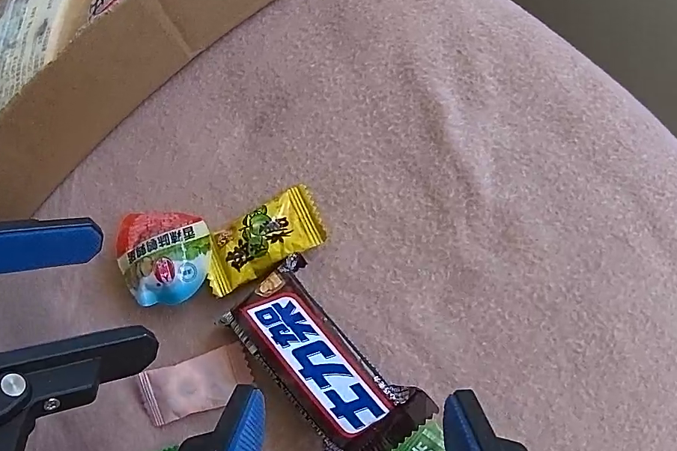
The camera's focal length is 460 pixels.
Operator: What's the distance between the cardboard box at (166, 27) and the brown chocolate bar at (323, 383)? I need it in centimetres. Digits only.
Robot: 16.3
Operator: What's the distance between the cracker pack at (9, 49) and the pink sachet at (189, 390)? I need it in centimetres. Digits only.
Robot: 20.1
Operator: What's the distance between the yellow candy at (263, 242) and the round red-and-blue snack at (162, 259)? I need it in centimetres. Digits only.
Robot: 3.9
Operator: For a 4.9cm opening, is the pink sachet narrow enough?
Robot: yes
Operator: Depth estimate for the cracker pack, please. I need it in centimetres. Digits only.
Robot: 17.0
